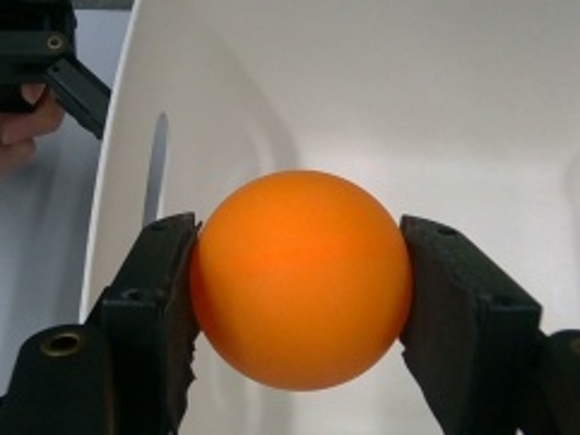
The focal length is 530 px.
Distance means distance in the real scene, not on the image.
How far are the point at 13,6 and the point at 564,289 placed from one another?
0.968 feet

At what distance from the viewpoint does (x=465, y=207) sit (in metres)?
0.307

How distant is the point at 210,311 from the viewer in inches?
3.47

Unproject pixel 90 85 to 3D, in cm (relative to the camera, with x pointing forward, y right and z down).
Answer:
(18.2, -7.2, -4.8)

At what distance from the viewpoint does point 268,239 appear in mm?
85

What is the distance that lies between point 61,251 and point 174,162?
11.4 centimetres

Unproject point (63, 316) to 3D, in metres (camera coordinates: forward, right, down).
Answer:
(0.272, -0.122, 0.053)

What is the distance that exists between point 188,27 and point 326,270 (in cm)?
14.6

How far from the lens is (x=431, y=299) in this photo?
8.6cm

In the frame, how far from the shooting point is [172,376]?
0.074m

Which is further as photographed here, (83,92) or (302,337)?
(83,92)

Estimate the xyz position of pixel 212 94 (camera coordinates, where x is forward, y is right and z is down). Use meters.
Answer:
(0.236, -0.035, -0.056)

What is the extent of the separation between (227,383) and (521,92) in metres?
0.205

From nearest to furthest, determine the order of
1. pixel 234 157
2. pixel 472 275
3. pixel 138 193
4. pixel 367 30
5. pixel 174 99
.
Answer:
pixel 472 275
pixel 138 193
pixel 174 99
pixel 367 30
pixel 234 157

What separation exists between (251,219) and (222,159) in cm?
19.5

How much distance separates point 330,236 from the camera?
0.085 meters

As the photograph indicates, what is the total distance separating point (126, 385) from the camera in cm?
7.1

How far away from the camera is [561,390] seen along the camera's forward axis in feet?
0.209

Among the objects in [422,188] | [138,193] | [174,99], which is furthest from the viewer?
[422,188]

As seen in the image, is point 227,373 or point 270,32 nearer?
point 270,32

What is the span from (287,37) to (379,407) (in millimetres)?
183

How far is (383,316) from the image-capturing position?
0.087 metres

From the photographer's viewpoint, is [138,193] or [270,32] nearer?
[138,193]
